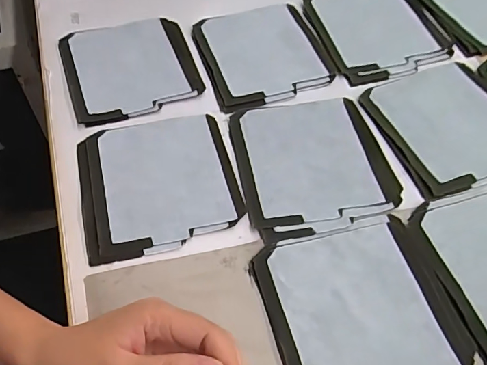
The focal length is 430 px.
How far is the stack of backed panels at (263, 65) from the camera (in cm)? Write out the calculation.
Edge pixels: (204, 67), (317, 39)
True size ≈ 12.7 cm
Size in the image = √((317 - 204)² + (67 - 39)²) = 116 px
Depth = focal length × true size / size in the image = 430 × 12.7 / 116 = 47.1 cm
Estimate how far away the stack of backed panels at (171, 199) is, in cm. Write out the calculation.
Edge pixels: (80, 206), (235, 175)
True size ≈ 14.3 cm
Size in the image = √((235 - 80)² + (206 - 175)²) = 158 px
Depth = focal length × true size / size in the image = 430 × 14.3 / 158 = 38.9 cm
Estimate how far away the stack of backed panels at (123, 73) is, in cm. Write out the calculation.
Edge pixels: (67, 86), (192, 55)
True size ≈ 13.7 cm
Size in the image = √((192 - 67)² + (86 - 55)²) = 129 px
Depth = focal length × true size / size in the image = 430 × 13.7 / 129 = 45.7 cm
